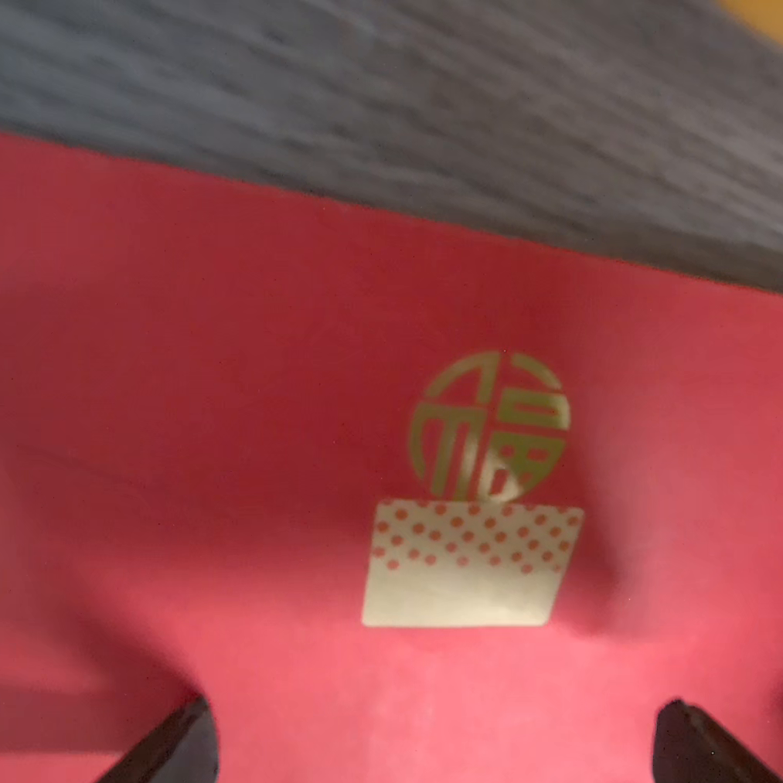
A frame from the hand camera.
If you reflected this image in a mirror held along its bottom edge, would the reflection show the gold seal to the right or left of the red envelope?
right

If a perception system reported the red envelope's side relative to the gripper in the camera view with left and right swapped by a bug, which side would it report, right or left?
right

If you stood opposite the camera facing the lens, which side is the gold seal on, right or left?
left

